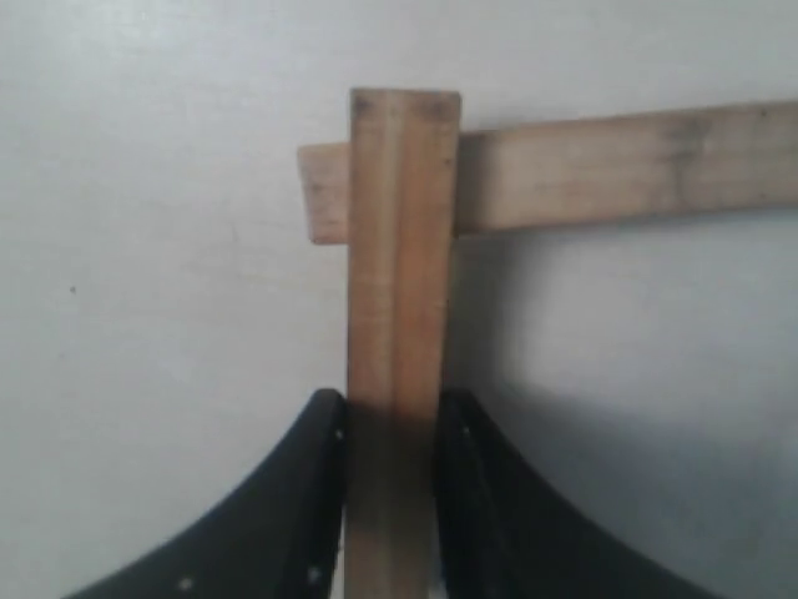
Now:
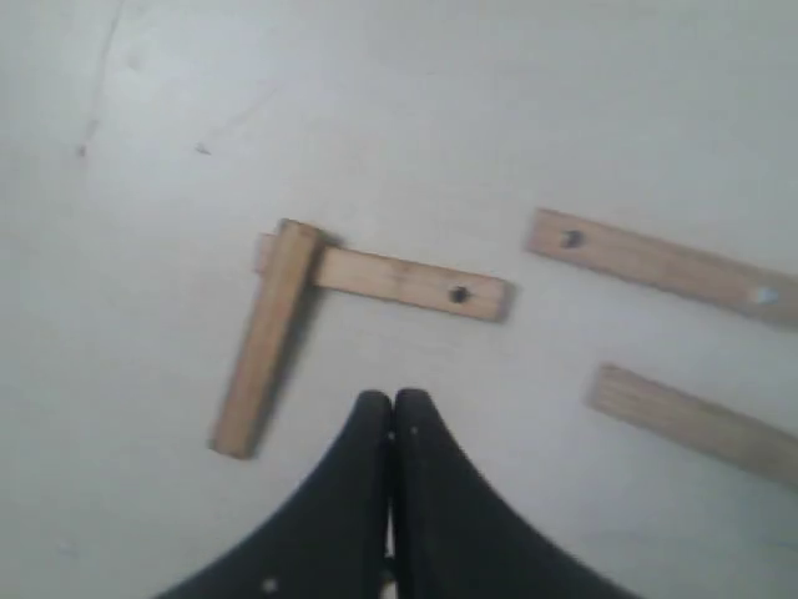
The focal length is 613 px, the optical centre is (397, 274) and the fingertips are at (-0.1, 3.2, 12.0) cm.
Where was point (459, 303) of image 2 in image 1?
out of view
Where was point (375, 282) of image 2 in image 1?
[618, 184]
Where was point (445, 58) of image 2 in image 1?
out of view
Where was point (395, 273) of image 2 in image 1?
[667, 148]
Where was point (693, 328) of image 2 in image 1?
out of view
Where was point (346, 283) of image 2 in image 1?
[546, 208]
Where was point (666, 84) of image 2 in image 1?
out of view
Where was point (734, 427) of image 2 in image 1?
out of view
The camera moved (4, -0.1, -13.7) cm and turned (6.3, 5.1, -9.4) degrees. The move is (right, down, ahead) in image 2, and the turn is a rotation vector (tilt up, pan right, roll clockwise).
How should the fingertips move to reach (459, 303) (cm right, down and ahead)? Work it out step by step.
Match in image 1: out of view, so can't triangulate
Depth ≈ 24.8 cm
Right of the camera = (x - centre x) * depth / focal length = (459 - 397) * 24.8 / 613 = 2.5 cm
Down from the camera = (y - centre y) * depth / focal length = (303 - 274) * 24.8 / 613 = 1.2 cm
Offset = (right, down, depth) - fingertips = (2.5, 1.2, 24.8) - (-0.1, 3.2, 12.0) = (2.6, -2.0, 12.8) cm
Between the fingers? no
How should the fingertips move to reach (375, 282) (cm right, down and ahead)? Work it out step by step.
Match in image 1: (618, 184)
Lens distortion: small
With the camera's turn undone = (618, 184) rotated by (-6.3, -5.1, 9.4) degrees = (563, 285)
Parallax in x = 563 - 375 = 188 px
Pixels from centre = 563 - 397 = 166 px
Depth = (focal length * move right - pixels from centre * move ahead) / parallax = (613 * 4 - 166 * (-13.7)) / 188 = (2452 - (-2274.2)) / 188 = 4726.2 / 188 = 25.1 cm
Right of the camera = (x - centre x) * depth / focal length = (375 - 397) * 25.1 / 613 = -0.9 cm
Down from the camera = (y - centre y) * depth / focal length = (282 - 274) * 25.1 / 613 = 0.3 cm
Offset = (right, down, depth) - fingertips = (-0.9, 0.3, 25.1) - (-0.1, 3.2, 12.0) = (-0.8, -2.9, 13.1) cm
Between the fingers? no
